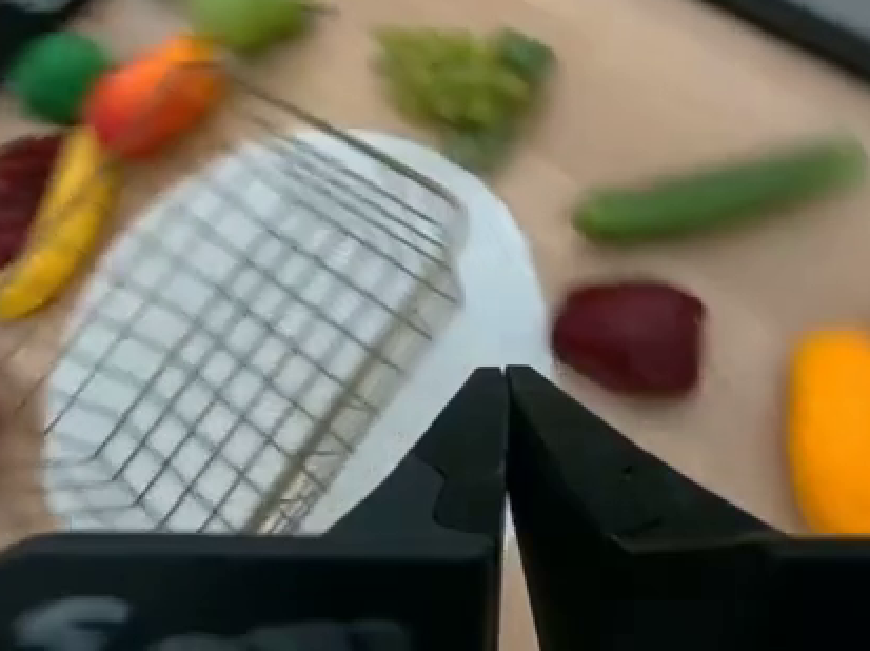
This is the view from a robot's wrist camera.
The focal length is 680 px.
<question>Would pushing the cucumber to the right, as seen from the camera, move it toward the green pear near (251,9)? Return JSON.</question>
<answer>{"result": "no"}</answer>
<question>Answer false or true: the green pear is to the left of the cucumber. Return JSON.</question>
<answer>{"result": "true"}</answer>
